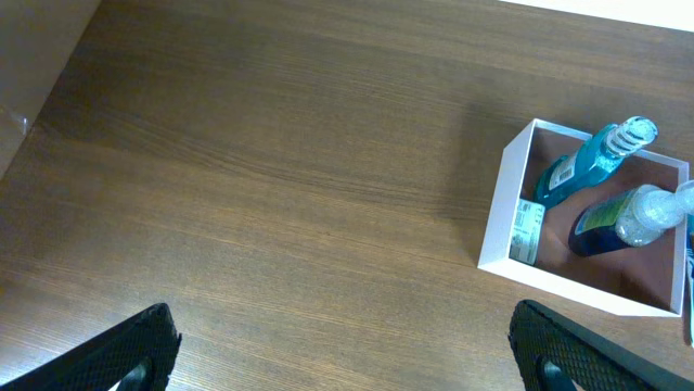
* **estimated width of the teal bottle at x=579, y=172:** 0.046 m
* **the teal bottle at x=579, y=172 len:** 0.177 m
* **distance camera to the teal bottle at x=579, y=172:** 0.411 m
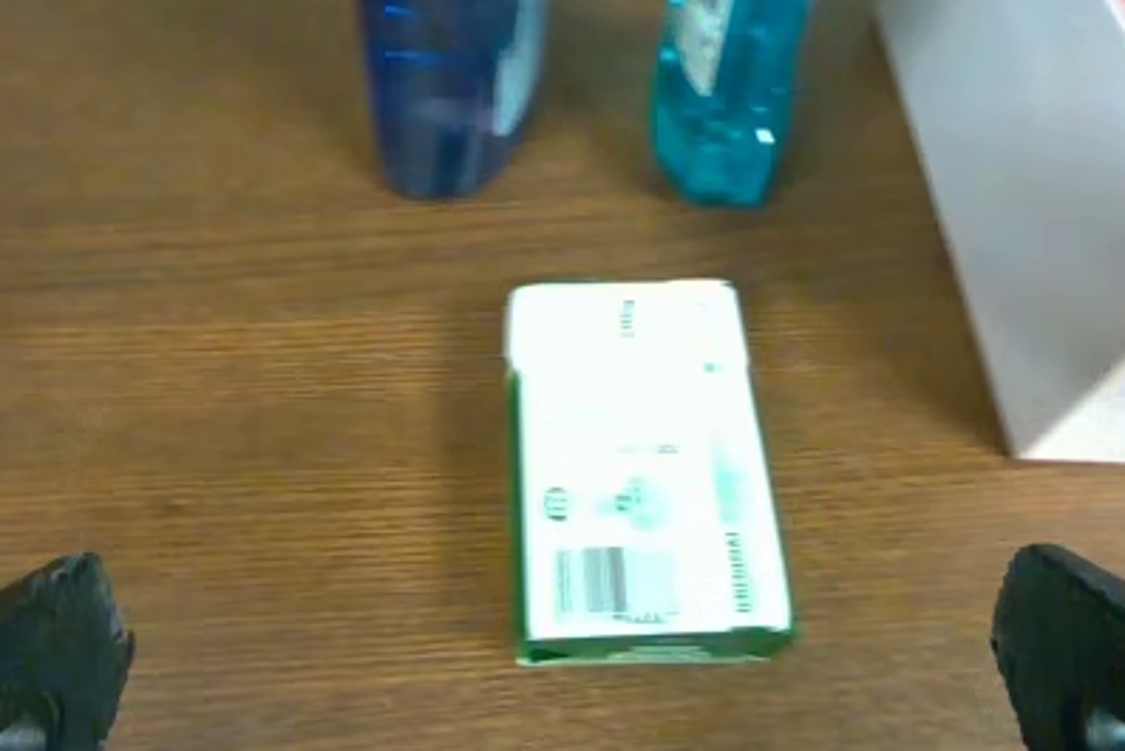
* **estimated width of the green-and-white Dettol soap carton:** 0.055 m
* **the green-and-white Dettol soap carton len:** 0.086 m
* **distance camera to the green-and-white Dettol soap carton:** 0.188 m
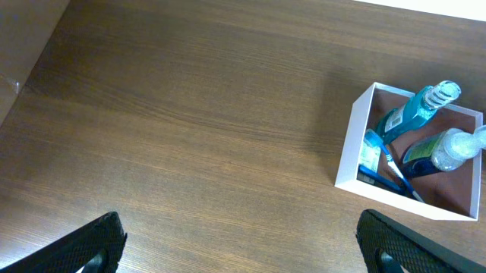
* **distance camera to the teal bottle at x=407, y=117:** 0.408 m
